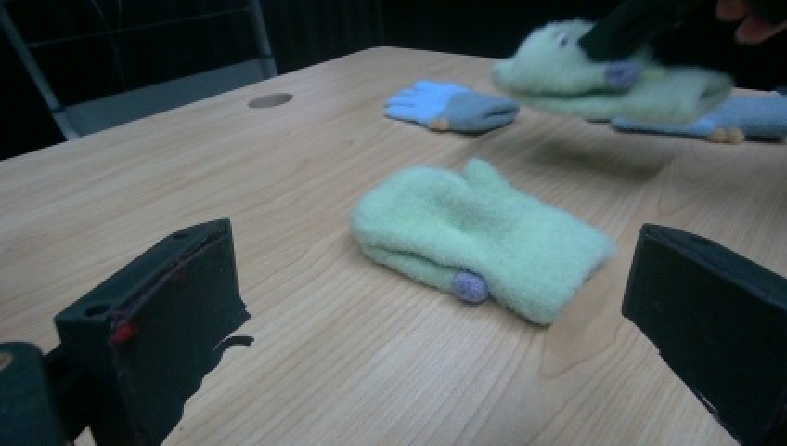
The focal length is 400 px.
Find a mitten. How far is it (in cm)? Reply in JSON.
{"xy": [446, 225], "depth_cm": 19.0}
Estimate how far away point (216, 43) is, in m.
1.214
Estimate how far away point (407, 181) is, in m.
0.210
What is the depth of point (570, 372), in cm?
14.4
